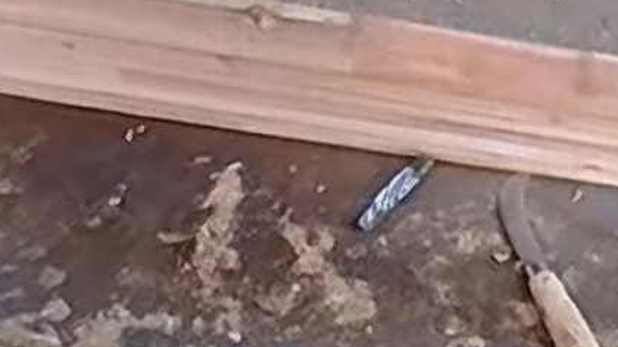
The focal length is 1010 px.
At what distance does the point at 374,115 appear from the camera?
0.756 metres

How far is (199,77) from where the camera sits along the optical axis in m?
0.770

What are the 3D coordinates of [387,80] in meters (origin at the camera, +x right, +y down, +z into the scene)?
(0.056, -0.066, 0.710)

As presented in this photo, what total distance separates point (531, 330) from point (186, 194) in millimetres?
279

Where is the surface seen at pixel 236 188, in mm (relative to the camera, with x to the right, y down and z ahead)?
(-55, 12, 785)

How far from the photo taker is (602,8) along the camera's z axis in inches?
74.75

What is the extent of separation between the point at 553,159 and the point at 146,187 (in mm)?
312

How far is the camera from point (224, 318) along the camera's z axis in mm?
720

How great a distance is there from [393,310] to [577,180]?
187mm

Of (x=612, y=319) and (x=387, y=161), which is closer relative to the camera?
(x=612, y=319)

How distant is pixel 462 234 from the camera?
2.466 ft

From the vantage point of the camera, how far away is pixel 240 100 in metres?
0.785

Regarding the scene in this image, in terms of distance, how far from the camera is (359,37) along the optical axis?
27.77 inches

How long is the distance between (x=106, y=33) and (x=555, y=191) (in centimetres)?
35.7

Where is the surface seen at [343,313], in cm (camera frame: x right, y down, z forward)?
(2.5, 10.0, 71.9)

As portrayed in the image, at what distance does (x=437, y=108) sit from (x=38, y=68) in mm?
311

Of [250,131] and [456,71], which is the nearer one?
[456,71]

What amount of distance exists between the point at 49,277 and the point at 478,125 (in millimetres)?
328

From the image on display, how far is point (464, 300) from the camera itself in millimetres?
720

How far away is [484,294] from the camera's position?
0.722 metres
